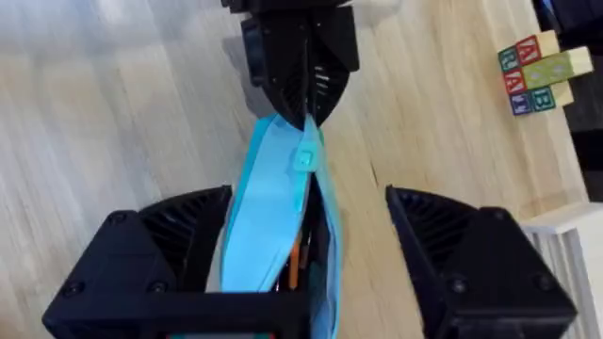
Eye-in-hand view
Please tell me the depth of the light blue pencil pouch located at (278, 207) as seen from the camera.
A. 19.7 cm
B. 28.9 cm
B.
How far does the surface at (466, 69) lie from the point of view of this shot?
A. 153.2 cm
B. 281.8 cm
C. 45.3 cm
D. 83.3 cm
C.
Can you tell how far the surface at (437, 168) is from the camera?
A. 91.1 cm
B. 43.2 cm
B.
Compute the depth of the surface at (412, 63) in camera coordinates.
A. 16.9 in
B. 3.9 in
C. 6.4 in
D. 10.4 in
A.
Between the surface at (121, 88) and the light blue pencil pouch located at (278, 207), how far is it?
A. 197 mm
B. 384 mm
A.
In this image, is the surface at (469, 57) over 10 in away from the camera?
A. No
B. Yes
B.
